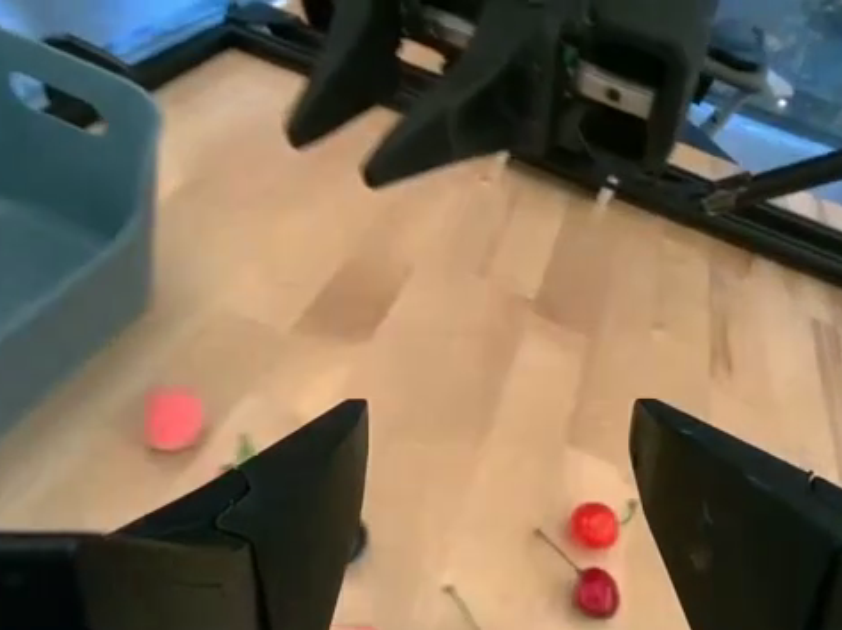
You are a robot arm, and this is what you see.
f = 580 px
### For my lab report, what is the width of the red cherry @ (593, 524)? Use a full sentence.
The red cherry @ (593, 524) is approximately 2.5 cm in width.

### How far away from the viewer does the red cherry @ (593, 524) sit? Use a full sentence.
From where the picture was taken, the red cherry @ (593, 524) is about 30.7 cm away.

